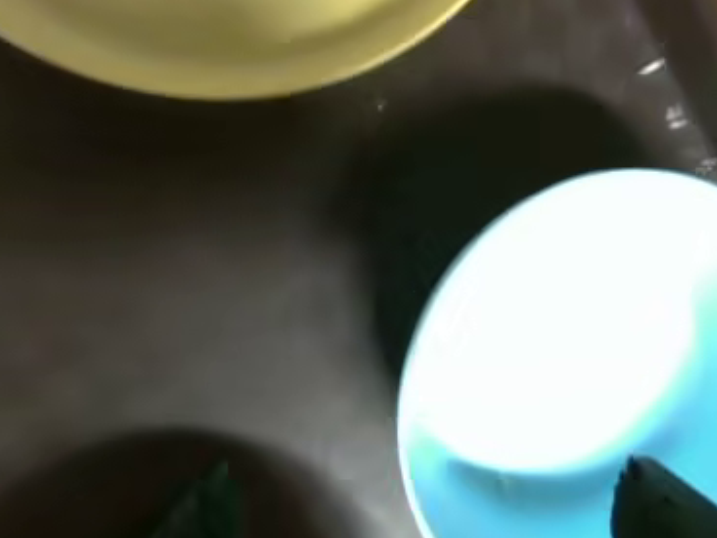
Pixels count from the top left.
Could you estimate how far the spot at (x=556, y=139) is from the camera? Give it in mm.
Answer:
Depth: 192 millimeters.
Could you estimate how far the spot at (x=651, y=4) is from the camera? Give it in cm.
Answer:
I'd say 19.2 centimeters.
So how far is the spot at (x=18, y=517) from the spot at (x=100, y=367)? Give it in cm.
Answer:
Looks like 4.8 centimeters.
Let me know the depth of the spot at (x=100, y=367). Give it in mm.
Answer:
Approximately 184 millimeters.
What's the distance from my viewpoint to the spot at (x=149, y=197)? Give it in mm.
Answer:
About 182 millimeters.
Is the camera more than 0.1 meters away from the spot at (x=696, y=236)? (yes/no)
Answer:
yes
